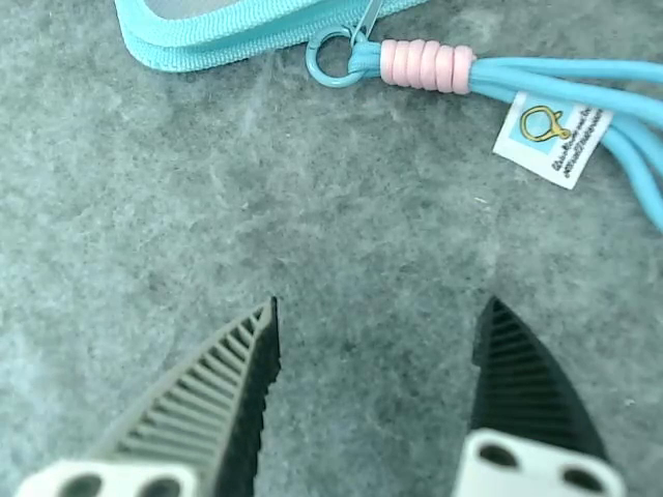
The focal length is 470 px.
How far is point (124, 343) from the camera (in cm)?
15.1
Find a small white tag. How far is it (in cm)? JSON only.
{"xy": [549, 126], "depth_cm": 14.7}
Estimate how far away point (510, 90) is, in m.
0.147
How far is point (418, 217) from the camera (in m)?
0.151
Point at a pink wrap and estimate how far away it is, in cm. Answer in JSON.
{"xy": [427, 64], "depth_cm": 14.7}
